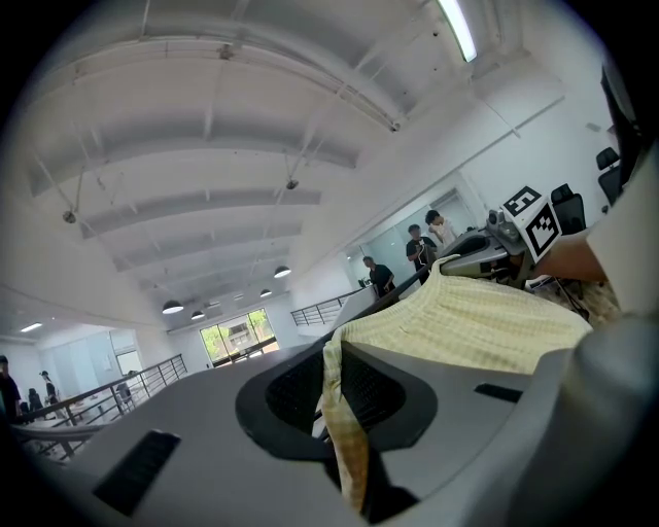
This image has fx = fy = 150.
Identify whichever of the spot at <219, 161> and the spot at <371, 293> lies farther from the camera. I'd go with the spot at <371, 293>.
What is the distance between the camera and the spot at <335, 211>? Depth: 4.28 metres.
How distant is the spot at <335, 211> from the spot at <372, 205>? Somewhere around 1.22 metres.
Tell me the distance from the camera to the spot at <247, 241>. That's 4.43 metres.
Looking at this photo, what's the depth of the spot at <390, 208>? The camera is 3.07 metres from the spot at <390, 208>.
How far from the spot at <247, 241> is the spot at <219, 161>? About 2.71 metres.
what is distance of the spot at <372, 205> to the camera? The camera is 3.38 metres from the spot at <372, 205>.
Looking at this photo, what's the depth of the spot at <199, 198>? Its depth is about 2.48 metres.
